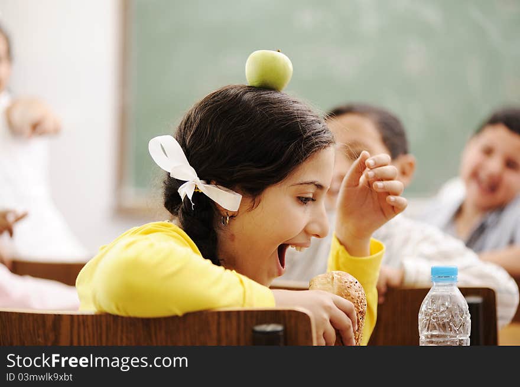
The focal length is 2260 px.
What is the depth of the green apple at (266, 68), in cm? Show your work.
Edges: (244, 70), (293, 70)
True span ~ 6.3 cm
Span in the image = 293 - 244 = 49 px
Depth = focal length * true span / span in the image = 2260 * 6.3 / 49 = 290.6 cm
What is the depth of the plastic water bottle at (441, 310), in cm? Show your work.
Edges: (444, 265), (444, 345)
True span ~ 10.6 cm
Span in the image = 345 - 265 = 80 px
Depth = focal length * true span / span in the image = 2260 * 10.6 / 80 = 299.4 cm
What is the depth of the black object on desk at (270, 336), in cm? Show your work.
Edges: (252, 334), (284, 334)
True span ~ 3.8 cm
Span in the image = 284 - 252 = 32 px
Depth = focal length * true span / span in the image = 2260 * 3.8 / 32 = 268.4 cm
